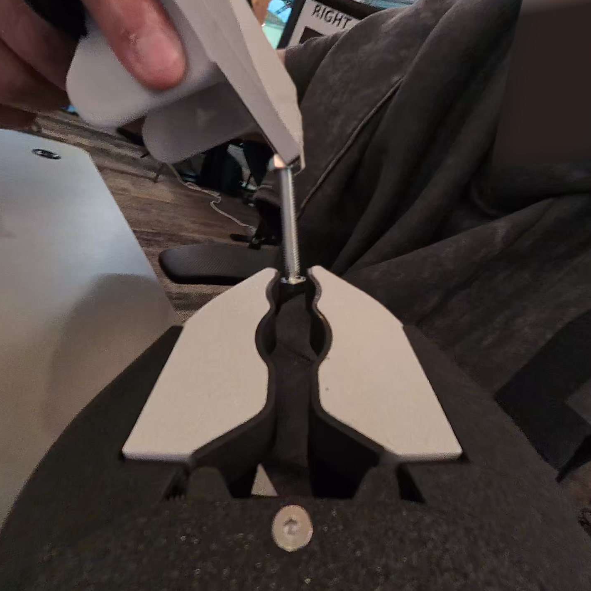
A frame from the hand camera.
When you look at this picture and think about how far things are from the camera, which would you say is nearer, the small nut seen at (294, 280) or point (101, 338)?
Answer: the small nut seen at (294, 280)
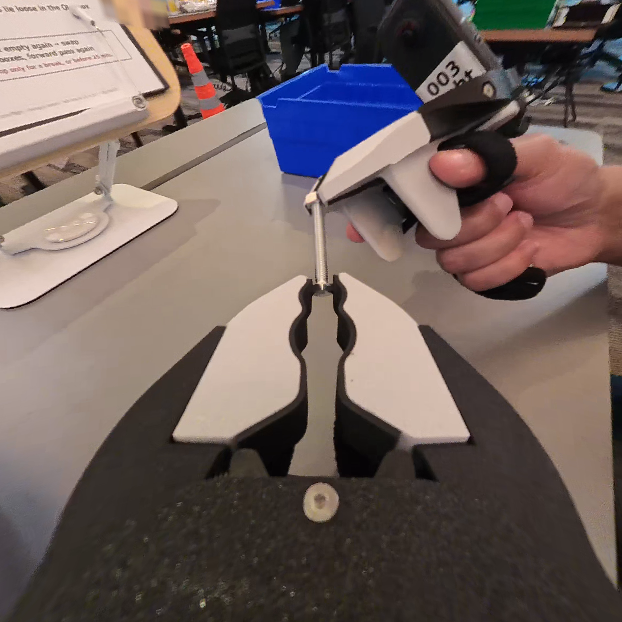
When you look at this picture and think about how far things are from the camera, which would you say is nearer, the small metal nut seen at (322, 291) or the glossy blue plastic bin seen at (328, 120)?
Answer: the small metal nut
